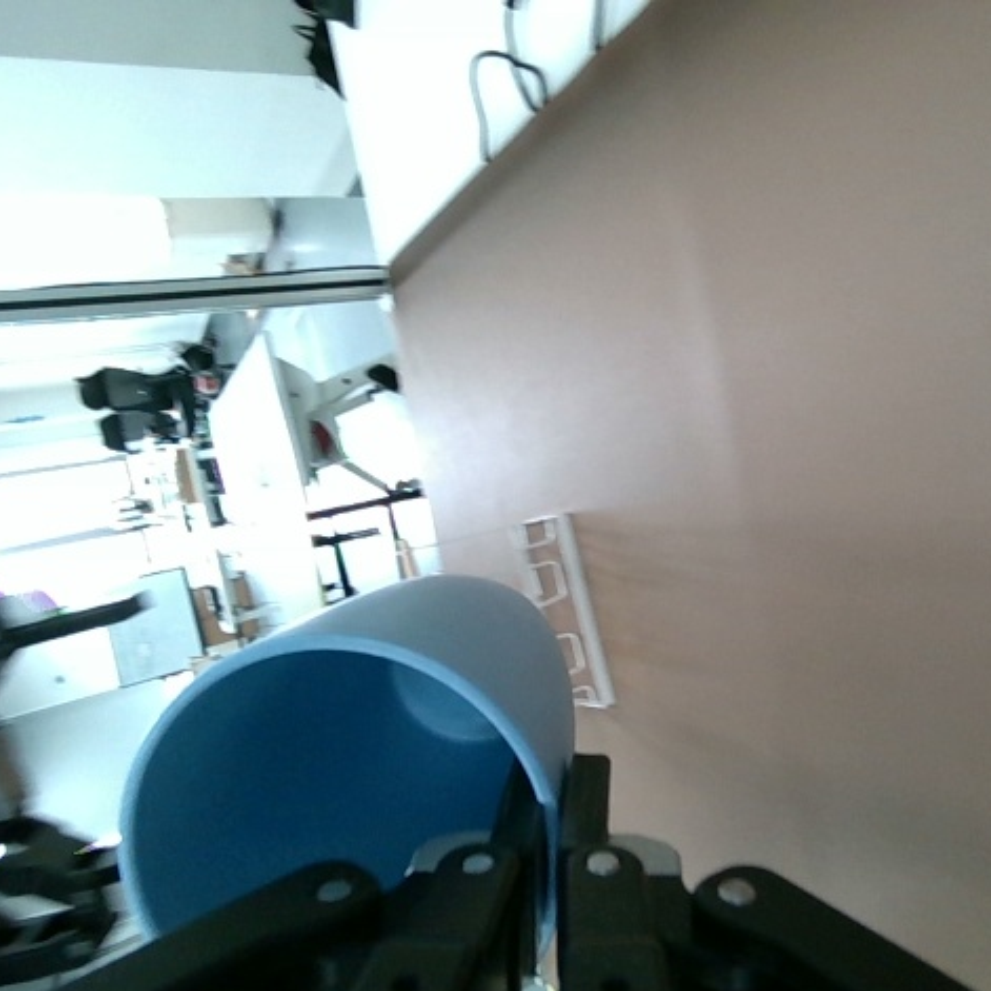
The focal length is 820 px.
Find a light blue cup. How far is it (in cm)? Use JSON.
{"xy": [354, 737], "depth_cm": 22.0}
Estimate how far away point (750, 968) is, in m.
0.102
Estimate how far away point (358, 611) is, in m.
0.162
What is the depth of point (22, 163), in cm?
266.8
